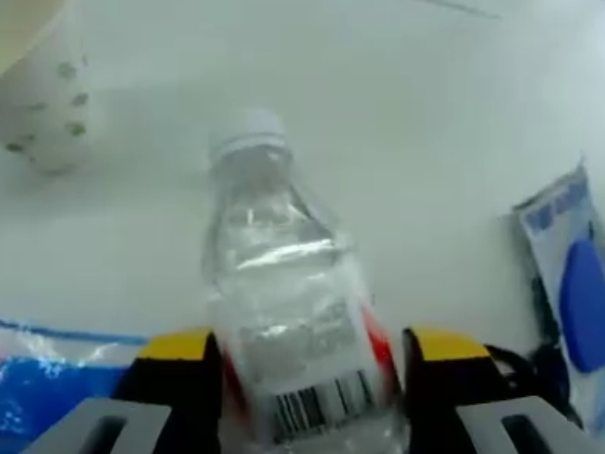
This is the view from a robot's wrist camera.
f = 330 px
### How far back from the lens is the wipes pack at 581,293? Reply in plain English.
The camera sees the wipes pack at 581,293 at a depth of 6.4 inches.

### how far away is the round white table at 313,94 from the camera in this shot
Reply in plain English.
The camera is separated from the round white table at 313,94 by 6.8 inches.

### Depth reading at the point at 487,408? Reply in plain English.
The point at 487,408 is at a depth of 2.3 inches.

